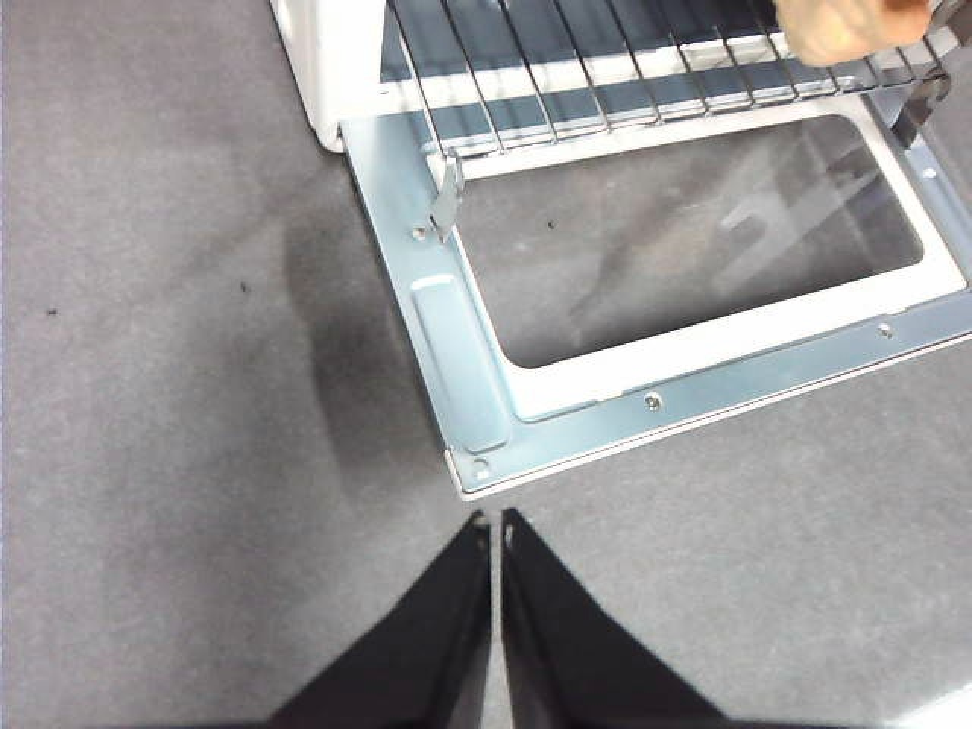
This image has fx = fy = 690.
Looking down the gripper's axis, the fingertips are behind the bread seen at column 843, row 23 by 7.4 inches.
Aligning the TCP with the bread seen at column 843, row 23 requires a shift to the right.
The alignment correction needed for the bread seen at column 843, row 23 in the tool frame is 5.4 inches right and 4.0 inches up.
